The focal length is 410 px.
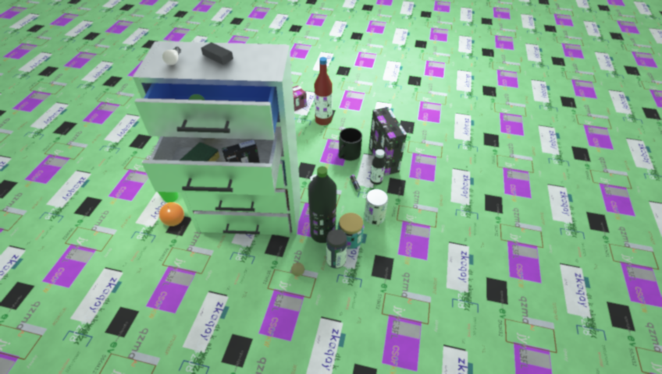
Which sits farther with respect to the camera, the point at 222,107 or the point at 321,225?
the point at 321,225

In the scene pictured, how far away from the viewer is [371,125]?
1582 mm

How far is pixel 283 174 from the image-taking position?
46.59 inches

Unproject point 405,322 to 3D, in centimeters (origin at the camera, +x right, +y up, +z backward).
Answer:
(21.8, -39.5, -119.4)

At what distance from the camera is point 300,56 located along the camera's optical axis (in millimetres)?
2137

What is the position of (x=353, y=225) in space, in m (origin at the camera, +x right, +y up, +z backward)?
(0.071, -0.123, -1.298)

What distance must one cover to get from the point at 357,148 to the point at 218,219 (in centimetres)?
60.0

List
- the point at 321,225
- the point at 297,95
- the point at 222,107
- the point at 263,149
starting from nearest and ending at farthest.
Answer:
1. the point at 222,107
2. the point at 263,149
3. the point at 321,225
4. the point at 297,95

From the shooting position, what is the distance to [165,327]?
3.864ft

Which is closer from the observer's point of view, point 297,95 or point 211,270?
point 211,270

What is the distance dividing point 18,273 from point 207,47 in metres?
0.967

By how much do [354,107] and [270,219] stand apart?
782 mm

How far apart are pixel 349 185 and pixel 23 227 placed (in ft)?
3.747

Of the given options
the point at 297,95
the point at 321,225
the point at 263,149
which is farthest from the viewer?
the point at 297,95

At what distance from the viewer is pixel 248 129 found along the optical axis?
37.58 inches

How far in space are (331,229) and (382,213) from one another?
18.5 centimetres

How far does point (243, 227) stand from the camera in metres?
1.351

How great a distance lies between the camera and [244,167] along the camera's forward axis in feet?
3.107

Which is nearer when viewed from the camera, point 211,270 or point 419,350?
point 419,350

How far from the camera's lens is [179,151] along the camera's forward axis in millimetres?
1117

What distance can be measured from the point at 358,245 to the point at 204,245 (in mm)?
514

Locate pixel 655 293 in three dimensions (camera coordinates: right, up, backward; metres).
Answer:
(1.000, -0.329, -1.262)

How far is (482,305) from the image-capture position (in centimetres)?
123.2
